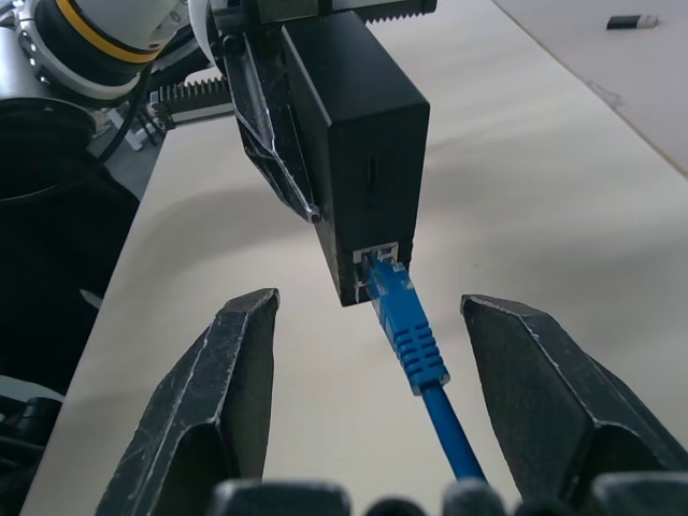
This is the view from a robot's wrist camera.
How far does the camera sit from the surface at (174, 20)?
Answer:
21 centimeters
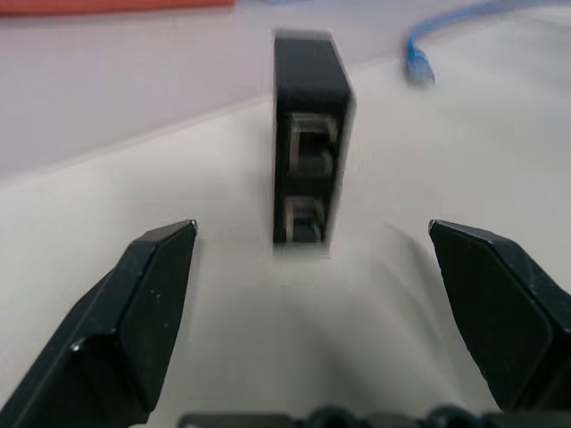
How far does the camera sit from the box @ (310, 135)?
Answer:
9 centimeters
